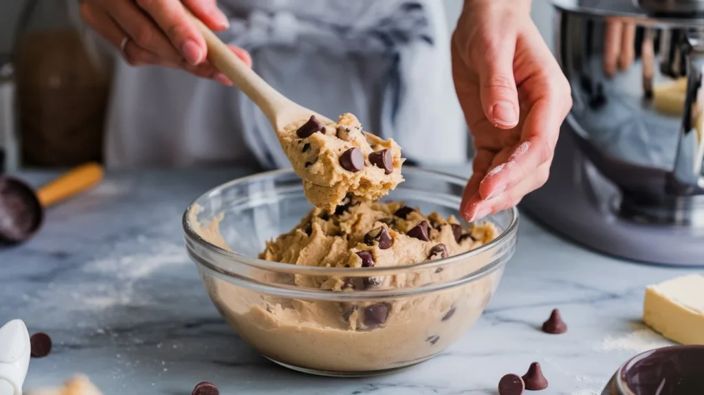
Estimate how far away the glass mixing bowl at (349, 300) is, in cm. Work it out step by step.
Edge pixels: (184, 244), (517, 237)
Physical size parallel to the image plane ~ 16.8 cm
Apparent size = sqrt((517 - 184)**2 + (244 - 237)**2) = 333 px
Focal length ~ 1660 px
Distance = focal length * physical size / apparent size = 1660 * 16.8 / 333 = 83.7 cm
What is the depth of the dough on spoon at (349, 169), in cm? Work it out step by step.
Edge pixels: (304, 191), (401, 148)
Physical size parallel to the image plane ~ 5.4 cm
Apparent size = sqrt((401 - 304)**2 + (191 - 148)**2) = 106 px
Distance = focal length * physical size / apparent size = 1660 * 5.4 / 106 = 84.6 cm
